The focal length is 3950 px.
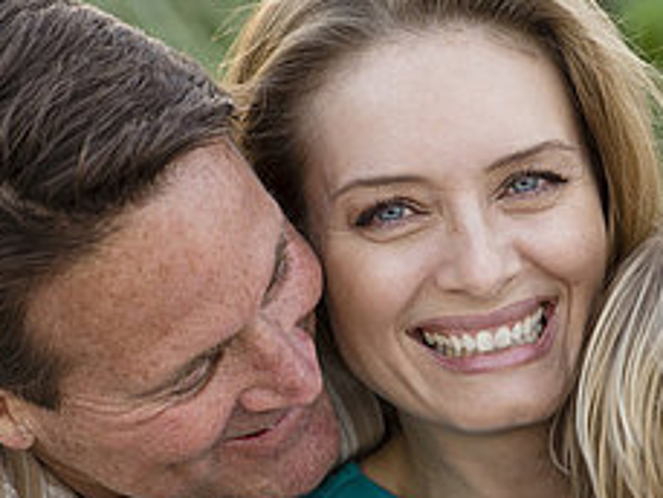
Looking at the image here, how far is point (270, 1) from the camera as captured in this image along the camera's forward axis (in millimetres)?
5557

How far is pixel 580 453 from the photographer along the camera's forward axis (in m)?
5.25

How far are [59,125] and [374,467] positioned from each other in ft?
3.90

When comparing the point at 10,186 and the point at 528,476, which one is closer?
the point at 10,186

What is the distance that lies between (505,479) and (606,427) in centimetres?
47

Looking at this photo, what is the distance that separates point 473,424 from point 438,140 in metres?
0.40

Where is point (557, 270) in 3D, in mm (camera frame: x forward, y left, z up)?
(5162, -295, -28)

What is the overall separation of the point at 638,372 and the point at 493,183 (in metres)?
0.32

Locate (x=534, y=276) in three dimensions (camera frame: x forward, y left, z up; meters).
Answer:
(5.16, -0.26, -0.04)

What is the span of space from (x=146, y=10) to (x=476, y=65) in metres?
3.94

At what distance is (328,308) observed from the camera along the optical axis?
17.7ft

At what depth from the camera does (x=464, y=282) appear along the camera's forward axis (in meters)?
5.01

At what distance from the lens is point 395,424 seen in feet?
19.2

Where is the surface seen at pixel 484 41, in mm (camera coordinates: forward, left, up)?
(5208, -202, 272)

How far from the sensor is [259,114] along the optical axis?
5416mm

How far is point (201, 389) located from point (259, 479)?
0.30 meters

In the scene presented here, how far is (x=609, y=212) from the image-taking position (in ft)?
17.9

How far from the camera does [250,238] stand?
15.9 ft

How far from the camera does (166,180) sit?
4780mm
